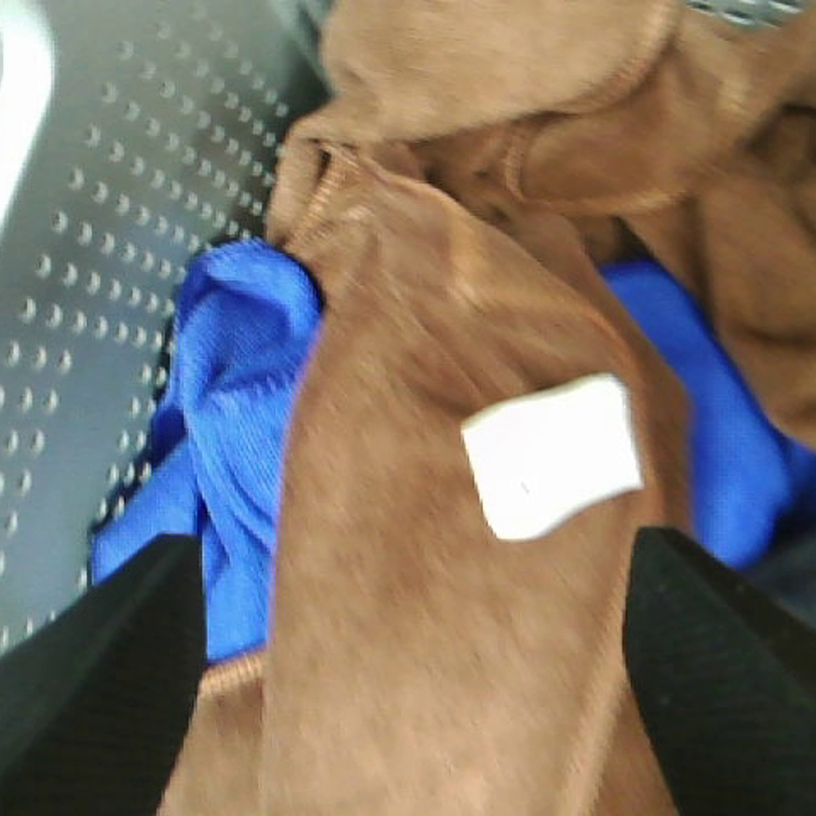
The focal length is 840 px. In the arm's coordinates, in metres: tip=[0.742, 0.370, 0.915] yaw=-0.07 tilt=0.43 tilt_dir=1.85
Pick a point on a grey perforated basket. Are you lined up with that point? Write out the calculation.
Grey perforated basket: at (145, 111)
Going straight down, the gripper lands at: (450, 526)
Gap right in the image ~ -0.076 m
Gap up in the image ~ 0.096 m
Image right, in the arm's axes = (cos(yaw), sin(yaw)) = (cos(-0.07), sin(-0.07)) = (0.998, -0.070)
Image up, in the arm's axes = (-sin(yaw), cos(yaw)) = (0.070, 0.998)
Move = gap right * image right + gap up * image up = -0.076 * (0.998, -0.070) + 0.096 * (0.070, 0.998) = (-0.069, 0.101) m
Target = tip + move = (0.742, 0.370) + (-0.069, 0.101) = (0.673, 0.471) m
Length of the move = sqrt((-0.069)**2 + 0.101**2) = 0.122 m
Lined up (within 0.02 m)? 0.122 >= 0.02, so no
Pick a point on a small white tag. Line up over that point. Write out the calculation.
Small white tag: at (553, 451)
Going straight down, the gripper lands at: (450, 526)
Gap right in the image ~ 0.022 m
Gap up in the image ~ 0.018 m
Image right, in the arm's axes = (cos(yaw), sin(yaw)) = (cos(-0.07), sin(-0.07)) = (0.998, -0.070)
Image up, in the arm's axes = (-sin(yaw), cos(yaw)) = (0.070, 0.998)
Move = gap right * image right + gap up * image up = 0.022 * (0.998, -0.070) + 0.018 * (0.070, 0.998) = (0.023, 0.016) m
Target = tip + move = (0.742, 0.370) + (0.023, 0.016) = (0.765, 0.386) m
Length of the move = sqrt(0.023**2 + 0.016**2) = 0.028 m
Lined up already (within 0.02 m)? 0.028 >= 0.02, so no
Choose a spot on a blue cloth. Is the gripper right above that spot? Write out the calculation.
Blue cloth: at (250, 305)
Going straight down, the gripper lands at: (450, 526)
Gap right in the image ~ -0.065 m
Gap up in the image ~ 0.056 m
Image right, in the arm's axes = (cos(yaw), sin(yaw)) = (cos(-0.07), sin(-0.07)) = (0.998, -0.070)
Image up, in the arm's axes = (-sin(yaw), cos(yaw)) = (0.070, 0.998)
Move = gap right * image right + gap up * image up = -0.065 * (0.998, -0.070) + 0.056 * (0.070, 0.998) = (-0.061, 0.060) m
Target = tip + move = (0.742, 0.370) + (-0.061, 0.060) = (0.681, 0.430) m
Length of the move = sqrt((-0.061)**2 + 0.060**2) = 0.086 m
Lined up (within 0.02 m)? 0.086 >= 0.02, so no
